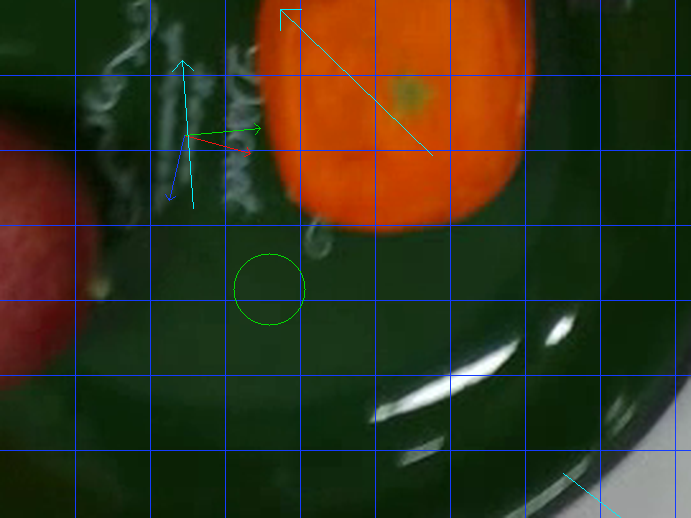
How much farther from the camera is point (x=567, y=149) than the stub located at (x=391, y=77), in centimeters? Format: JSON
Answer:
{"answer_cm": 5.4}
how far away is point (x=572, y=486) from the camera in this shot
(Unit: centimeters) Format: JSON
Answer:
{"answer_cm": 34.3}
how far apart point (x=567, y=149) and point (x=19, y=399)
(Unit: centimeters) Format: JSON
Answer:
{"answer_cm": 13.8}
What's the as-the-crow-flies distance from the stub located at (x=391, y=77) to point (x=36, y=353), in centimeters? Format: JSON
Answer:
{"answer_cm": 9.7}
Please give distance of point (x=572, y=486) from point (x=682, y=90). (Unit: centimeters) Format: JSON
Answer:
{"answer_cm": 9.1}
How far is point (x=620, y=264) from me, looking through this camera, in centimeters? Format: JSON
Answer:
{"answer_cm": 34.5}
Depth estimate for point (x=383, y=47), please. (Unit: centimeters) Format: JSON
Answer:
{"answer_cm": 28.8}
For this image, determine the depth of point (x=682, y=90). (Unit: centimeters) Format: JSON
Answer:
{"answer_cm": 32.9}
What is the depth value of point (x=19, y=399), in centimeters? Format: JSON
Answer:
{"answer_cm": 36.5}
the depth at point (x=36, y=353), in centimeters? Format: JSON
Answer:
{"answer_cm": 32.7}
